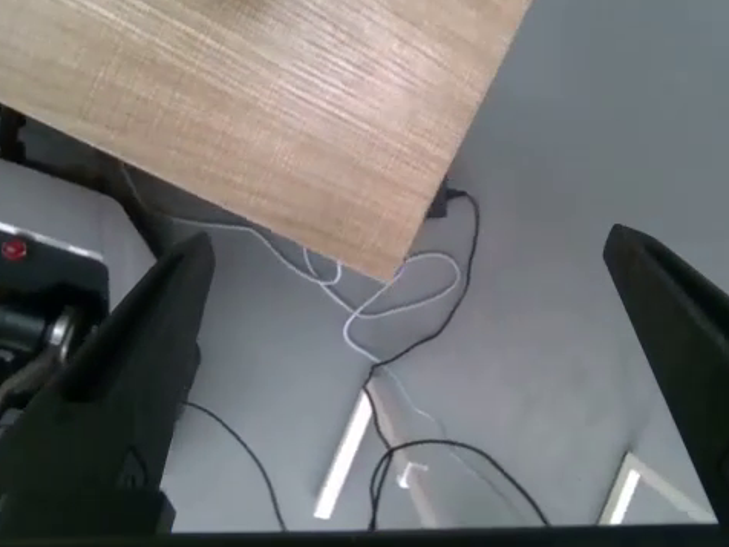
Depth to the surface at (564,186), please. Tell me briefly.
43.8 inches.
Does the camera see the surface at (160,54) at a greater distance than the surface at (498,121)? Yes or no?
no
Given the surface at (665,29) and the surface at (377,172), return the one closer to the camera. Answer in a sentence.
The surface at (377,172) is closest.
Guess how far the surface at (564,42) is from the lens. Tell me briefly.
Depth: 42.1 inches.
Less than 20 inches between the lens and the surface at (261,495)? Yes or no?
no
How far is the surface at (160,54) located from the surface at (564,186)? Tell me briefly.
roughly 40.2 inches
